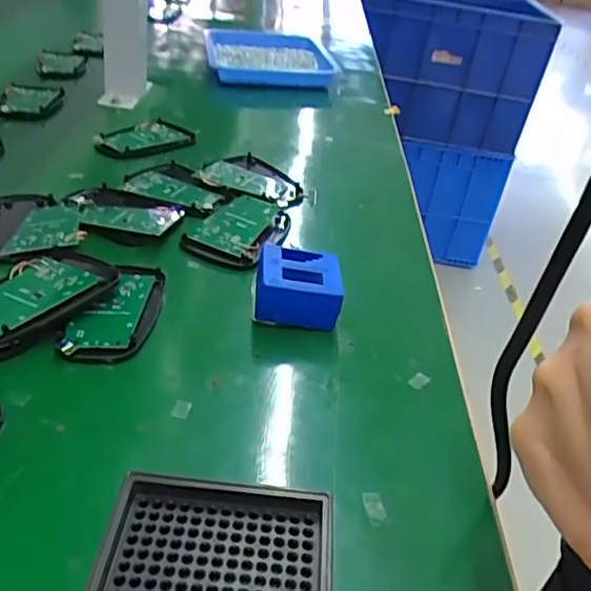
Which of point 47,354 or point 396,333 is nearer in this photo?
point 47,354

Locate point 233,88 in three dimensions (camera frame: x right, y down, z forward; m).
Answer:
(-0.079, -0.265, 0.807)

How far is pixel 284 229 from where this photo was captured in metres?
0.518

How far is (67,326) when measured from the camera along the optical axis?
1.235 ft

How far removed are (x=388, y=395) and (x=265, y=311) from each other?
9.3 cm

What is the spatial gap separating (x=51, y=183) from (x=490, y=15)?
1.214 meters

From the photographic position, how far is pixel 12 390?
33.5cm

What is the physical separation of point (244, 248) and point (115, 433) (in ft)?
0.619

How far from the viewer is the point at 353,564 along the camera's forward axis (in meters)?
0.270

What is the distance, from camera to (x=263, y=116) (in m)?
0.822

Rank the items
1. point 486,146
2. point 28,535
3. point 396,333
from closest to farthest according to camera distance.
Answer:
1. point 28,535
2. point 396,333
3. point 486,146

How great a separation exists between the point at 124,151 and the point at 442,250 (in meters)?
1.488

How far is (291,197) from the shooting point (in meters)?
0.554

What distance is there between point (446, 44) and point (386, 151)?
1104 millimetres

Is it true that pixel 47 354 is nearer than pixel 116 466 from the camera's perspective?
No

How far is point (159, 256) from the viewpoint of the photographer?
451 mm

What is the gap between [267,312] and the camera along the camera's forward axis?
397 millimetres

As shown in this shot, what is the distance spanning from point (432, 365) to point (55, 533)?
0.744 ft

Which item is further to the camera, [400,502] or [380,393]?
[380,393]

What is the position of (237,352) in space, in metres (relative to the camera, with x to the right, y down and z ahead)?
(-0.035, 0.034, 0.379)

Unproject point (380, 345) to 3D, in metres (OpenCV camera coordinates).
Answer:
(0.054, 0.032, 0.401)

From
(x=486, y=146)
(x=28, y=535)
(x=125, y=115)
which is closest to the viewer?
(x=28, y=535)

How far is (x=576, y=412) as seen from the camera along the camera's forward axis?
15.9 cm
